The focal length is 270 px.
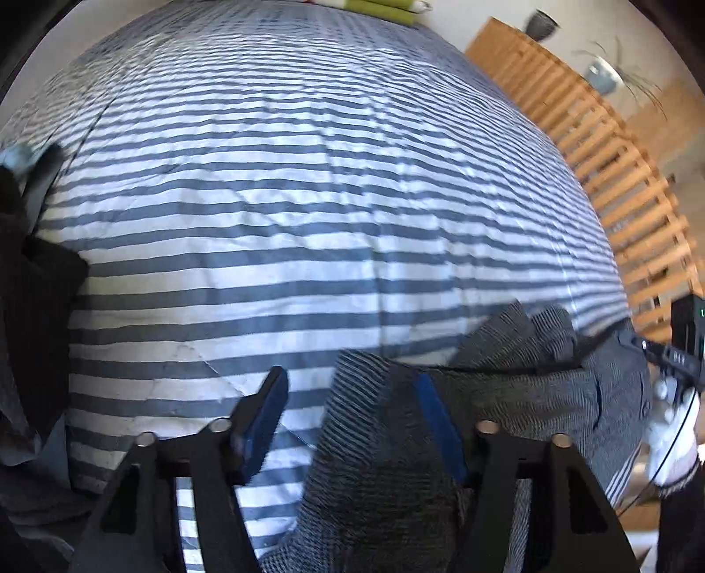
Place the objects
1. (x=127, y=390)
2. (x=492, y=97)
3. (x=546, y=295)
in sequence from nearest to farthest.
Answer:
1. (x=127, y=390)
2. (x=546, y=295)
3. (x=492, y=97)

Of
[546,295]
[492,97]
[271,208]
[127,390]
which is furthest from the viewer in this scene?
[492,97]

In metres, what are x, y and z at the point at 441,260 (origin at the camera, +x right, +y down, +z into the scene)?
(0.068, -0.031, 0.202)

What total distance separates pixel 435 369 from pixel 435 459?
2.29 inches

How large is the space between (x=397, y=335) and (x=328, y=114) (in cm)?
22.1

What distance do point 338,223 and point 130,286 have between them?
0.145 meters

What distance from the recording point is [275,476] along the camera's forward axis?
122mm

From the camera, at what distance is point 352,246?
18.0 centimetres

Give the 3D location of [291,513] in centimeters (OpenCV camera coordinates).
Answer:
(-3.4, 11.7, 11.5)

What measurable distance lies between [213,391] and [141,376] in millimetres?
45

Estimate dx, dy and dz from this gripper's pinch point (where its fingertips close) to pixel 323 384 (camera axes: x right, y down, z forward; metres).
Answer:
(-0.016, 0.012, 0.016)

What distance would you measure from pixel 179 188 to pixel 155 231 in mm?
38

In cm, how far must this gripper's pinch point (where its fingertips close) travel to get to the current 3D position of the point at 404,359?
4.9

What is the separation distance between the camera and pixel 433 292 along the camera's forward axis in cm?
18.9

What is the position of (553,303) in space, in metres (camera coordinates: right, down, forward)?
(0.225, 0.003, 0.247)

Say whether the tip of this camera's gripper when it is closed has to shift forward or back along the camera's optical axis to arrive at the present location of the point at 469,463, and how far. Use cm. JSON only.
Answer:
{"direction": "back", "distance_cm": 6.9}

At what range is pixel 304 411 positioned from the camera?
0.138 meters

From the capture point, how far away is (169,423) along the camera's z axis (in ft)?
0.366

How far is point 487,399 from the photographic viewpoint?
15.0cm

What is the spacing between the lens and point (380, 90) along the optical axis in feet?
0.901

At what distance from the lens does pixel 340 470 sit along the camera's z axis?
0.126m

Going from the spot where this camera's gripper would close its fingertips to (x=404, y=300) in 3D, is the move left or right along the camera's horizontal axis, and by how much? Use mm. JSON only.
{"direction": "right", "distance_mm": 34}

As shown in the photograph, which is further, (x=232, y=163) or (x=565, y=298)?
(x=565, y=298)

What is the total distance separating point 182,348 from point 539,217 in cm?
40.4

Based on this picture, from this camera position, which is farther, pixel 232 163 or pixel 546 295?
pixel 546 295

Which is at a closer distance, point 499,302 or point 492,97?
point 499,302

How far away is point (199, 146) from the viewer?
17.1 centimetres
